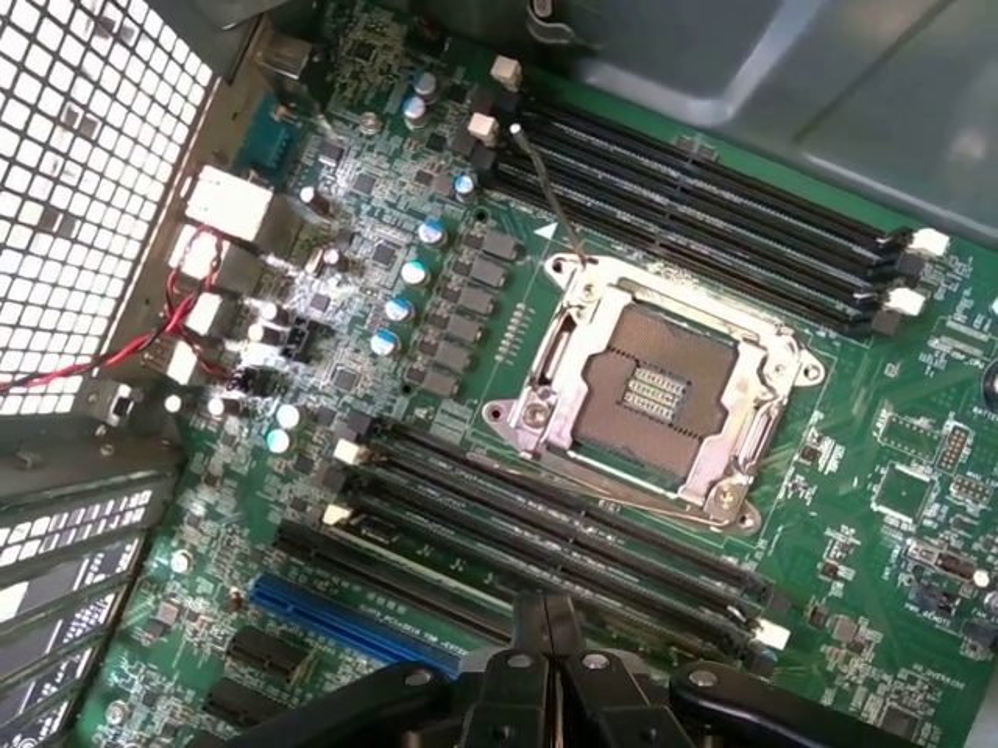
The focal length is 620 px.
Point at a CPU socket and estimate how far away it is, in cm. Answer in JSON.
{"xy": [657, 381], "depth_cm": 21.3}
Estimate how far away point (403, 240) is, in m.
0.22
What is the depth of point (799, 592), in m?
0.21
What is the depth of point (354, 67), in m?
0.22
